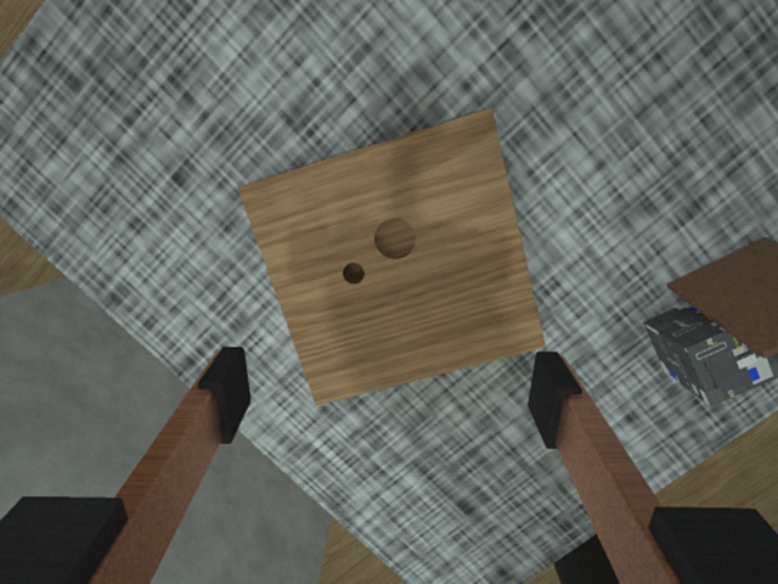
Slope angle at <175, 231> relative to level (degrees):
0
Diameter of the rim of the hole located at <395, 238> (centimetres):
3
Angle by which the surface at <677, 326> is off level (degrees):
90
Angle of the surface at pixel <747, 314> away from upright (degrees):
17
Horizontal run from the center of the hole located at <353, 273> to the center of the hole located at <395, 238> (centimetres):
4
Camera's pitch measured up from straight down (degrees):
14
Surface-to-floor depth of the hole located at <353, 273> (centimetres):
2
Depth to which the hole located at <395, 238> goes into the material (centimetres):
1
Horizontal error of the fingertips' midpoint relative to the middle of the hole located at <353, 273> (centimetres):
4
